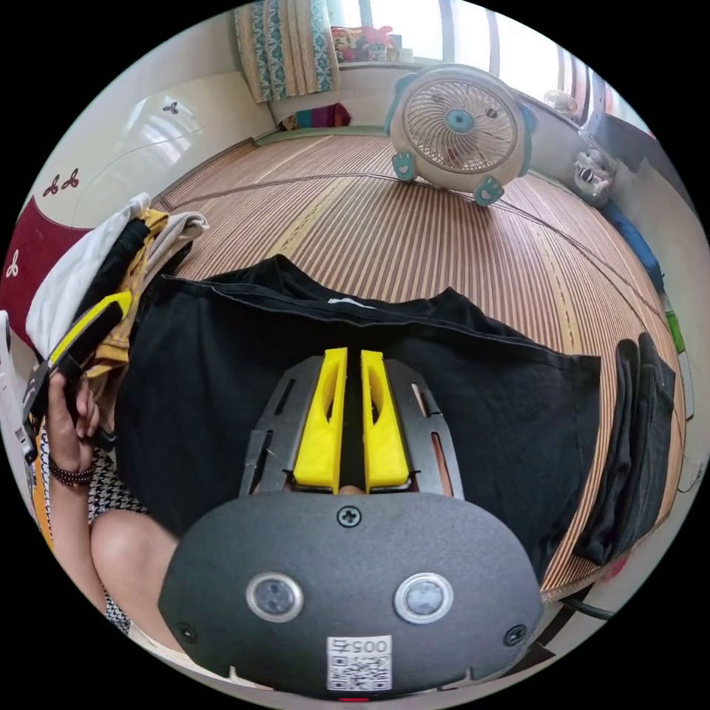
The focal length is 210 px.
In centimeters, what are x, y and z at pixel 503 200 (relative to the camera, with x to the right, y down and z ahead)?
(42.6, -46.2, 40.8)

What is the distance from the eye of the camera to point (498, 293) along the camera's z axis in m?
0.277

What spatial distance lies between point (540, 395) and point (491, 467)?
114mm

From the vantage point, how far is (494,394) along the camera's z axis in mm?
213

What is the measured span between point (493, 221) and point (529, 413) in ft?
1.429

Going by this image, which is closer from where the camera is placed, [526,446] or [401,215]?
[526,446]

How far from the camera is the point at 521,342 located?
0.729 feet

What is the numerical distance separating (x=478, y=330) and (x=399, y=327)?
4.27 inches

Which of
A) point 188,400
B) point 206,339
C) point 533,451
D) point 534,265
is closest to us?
point 533,451

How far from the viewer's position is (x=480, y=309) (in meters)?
0.268

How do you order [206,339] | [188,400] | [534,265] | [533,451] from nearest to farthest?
1. [533,451]
2. [188,400]
3. [206,339]
4. [534,265]

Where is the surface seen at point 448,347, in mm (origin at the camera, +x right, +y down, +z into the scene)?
(109, -14, 235)

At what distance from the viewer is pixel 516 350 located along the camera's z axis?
21.8 centimetres

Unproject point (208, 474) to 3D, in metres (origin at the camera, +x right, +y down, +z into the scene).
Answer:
(-0.181, 0.139, 0.186)

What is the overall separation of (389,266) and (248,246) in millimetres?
280

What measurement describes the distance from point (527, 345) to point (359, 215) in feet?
1.236

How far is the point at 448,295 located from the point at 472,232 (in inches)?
8.66

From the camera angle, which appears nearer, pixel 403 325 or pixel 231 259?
pixel 403 325

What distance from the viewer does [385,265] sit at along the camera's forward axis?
30.1 centimetres

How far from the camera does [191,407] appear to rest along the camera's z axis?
211 millimetres

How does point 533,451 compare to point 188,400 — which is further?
point 188,400

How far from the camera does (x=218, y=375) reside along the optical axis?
23.2 centimetres

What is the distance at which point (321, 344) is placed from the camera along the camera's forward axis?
0.764 feet
